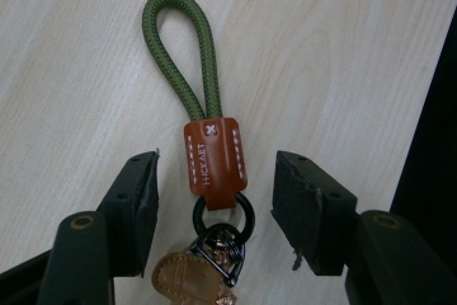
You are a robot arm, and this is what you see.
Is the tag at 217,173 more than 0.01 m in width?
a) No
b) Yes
b)
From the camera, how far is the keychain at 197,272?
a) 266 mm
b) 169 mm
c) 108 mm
c)
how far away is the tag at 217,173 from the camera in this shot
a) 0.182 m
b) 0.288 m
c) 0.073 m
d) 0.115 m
d)
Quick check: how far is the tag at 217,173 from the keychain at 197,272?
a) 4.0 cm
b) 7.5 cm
a)
